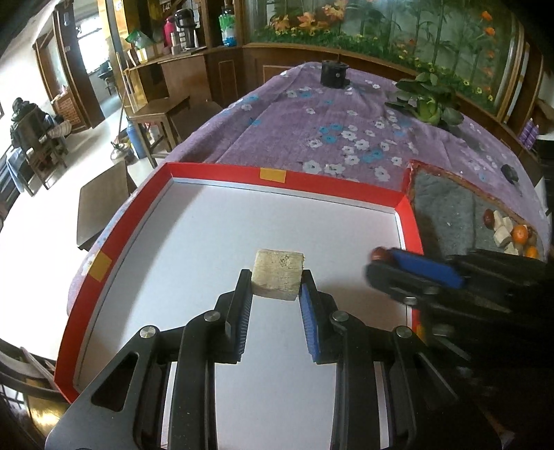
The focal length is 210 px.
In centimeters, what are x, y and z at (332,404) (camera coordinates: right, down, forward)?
(3.7, 11.4, 9.7)

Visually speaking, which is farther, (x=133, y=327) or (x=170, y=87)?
(x=170, y=87)

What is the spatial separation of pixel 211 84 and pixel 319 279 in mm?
1474

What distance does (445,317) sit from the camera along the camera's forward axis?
0.221 ft

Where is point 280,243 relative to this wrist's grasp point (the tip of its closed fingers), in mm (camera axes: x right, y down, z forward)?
(5, -21, 45)

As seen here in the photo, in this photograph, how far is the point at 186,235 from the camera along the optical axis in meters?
0.181

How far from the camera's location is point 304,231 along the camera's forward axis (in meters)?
0.182

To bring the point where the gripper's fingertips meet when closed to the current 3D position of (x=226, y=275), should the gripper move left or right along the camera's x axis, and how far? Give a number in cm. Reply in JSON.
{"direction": "left", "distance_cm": 3.6}

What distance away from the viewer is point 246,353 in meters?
0.121

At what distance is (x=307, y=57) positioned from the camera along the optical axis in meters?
0.967

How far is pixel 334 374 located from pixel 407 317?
7.2 cm

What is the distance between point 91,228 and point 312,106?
2.444 ft

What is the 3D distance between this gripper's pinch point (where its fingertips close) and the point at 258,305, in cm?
2.7

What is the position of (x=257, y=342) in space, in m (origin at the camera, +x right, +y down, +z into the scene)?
(-0.011, 0.077, 0.126)

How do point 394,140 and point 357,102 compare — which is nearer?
point 394,140

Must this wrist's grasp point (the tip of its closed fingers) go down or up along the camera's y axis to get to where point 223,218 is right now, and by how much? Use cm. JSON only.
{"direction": "up", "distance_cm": 4.2}

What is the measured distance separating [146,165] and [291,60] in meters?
1.303

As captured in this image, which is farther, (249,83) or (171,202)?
(249,83)

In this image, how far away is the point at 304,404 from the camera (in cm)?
9.8

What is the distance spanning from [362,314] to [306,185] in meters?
0.123

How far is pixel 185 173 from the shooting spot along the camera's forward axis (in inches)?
8.55

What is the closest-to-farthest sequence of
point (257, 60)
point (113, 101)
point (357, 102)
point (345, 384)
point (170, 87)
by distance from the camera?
point (345, 384)
point (357, 102)
point (257, 60)
point (170, 87)
point (113, 101)

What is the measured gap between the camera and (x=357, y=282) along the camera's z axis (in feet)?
0.498

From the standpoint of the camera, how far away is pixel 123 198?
23.44 inches

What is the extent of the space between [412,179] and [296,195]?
156mm

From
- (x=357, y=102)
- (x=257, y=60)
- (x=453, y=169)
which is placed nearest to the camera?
(x=453, y=169)

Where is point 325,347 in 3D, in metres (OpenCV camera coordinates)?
(0.018, 0.043, 0.066)
